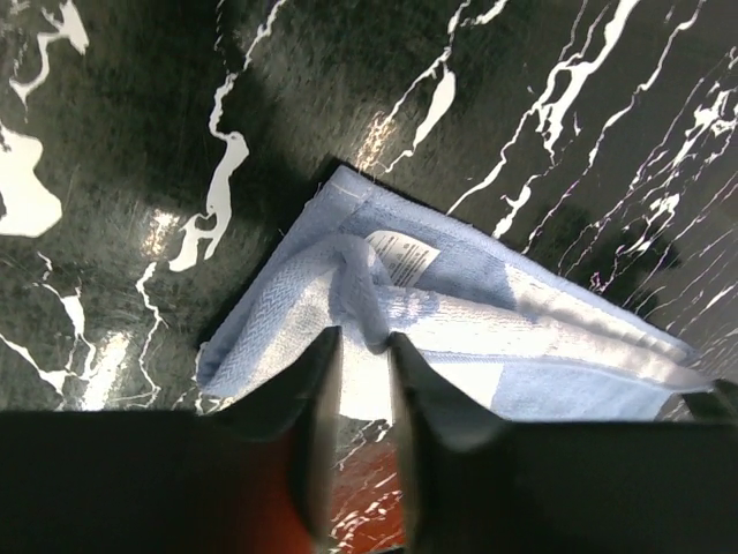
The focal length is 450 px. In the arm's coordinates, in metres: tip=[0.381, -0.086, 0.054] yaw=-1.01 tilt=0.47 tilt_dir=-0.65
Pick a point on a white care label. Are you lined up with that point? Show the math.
White care label: pixel (406, 256)
Spot straight below the gripper: (332, 287)
Error right in the image ≈ 0.035 m
Error up in the image ≈ -0.002 m
Image right, in the arm's axes = (cos(yaw), sin(yaw)) = (cos(-1.01), sin(-1.01)) = (0.532, -0.847)
Image up, in the arm's axes = (-sin(yaw), cos(yaw)) = (0.847, 0.532)
Move = error right × image right + error up × image up = 0.035 × (0.532, -0.847) + (-0.002) × (0.847, 0.532) = (0.017, -0.031) m
Goal = tip + move = (0.381, -0.086) + (0.017, -0.031) = (0.398, -0.117) m
Length of the move = √(0.017² + (-0.031)²) = 0.035 m
Lined up (within 0.02 m)? 0.035 ≥ 0.02, so no
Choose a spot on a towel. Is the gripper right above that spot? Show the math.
Towel: pixel (370, 262)
Spot straight below the gripper: (332, 287)
Error right in the image ≈ 0.016 m
Error up in the image ≈ 0.007 m
Image right, in the arm's axes = (cos(yaw), sin(yaw)) = (cos(-1.01), sin(-1.01)) = (0.532, -0.847)
Image up, in the arm's axes = (-sin(yaw), cos(yaw)) = (0.847, 0.532)
Move = error right × image right + error up × image up = 0.016 × (0.532, -0.847) + 0.007 × (0.847, 0.532) = (0.014, -0.010) m
Goal = tip + move = (0.381, -0.086) + (0.014, -0.010) = (0.395, -0.096) m
Length of the move = √(0.014² + (-0.010)²) = 0.017 m
Lined up (within 0.02 m)? 0.017 < 0.02, so yes
